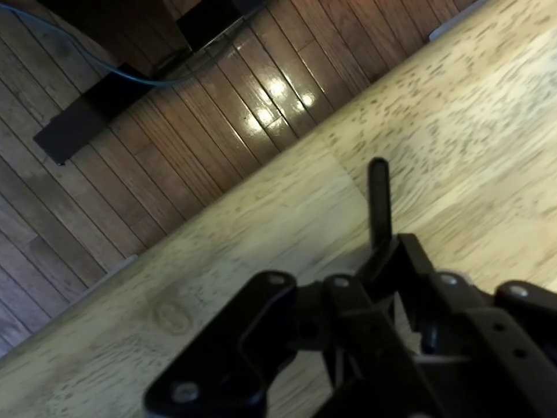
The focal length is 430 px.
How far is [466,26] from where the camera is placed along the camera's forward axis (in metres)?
0.16

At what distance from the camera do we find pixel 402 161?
6.42 inches

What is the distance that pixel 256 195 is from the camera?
0.536 ft

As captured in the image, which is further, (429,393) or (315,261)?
(315,261)

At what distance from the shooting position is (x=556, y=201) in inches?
6.66

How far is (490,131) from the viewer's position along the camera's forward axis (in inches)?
6.41

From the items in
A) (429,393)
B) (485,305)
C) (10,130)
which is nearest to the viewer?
(429,393)

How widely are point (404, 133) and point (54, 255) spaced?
112.4 cm

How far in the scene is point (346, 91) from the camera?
109.1 centimetres

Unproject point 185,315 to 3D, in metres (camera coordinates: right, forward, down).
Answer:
(-0.036, 0.169, 0.041)

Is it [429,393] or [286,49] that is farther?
[286,49]

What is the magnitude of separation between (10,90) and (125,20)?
1.827ft

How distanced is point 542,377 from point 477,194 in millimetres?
104

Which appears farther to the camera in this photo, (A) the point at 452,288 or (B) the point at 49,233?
(B) the point at 49,233

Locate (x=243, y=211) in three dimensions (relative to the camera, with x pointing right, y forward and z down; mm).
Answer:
(-13, 164, 1)

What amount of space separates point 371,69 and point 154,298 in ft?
3.42

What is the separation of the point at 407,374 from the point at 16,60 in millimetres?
1190

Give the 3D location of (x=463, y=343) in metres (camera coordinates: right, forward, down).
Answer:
(0.044, 0.098, 0.032)

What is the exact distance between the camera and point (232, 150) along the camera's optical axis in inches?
42.93

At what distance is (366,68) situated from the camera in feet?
3.56

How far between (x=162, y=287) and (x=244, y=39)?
988 millimetres

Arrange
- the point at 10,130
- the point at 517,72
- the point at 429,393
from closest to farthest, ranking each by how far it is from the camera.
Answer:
the point at 429,393
the point at 517,72
the point at 10,130

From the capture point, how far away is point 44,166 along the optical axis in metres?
1.07
